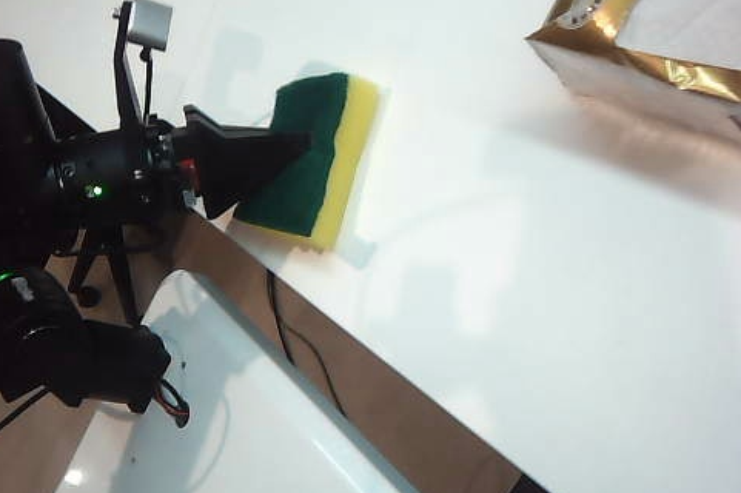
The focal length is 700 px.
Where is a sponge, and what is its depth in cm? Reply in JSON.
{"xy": [330, 107], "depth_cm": 44.6}
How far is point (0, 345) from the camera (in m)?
0.448
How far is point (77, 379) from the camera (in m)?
0.494
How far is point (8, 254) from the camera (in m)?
0.432
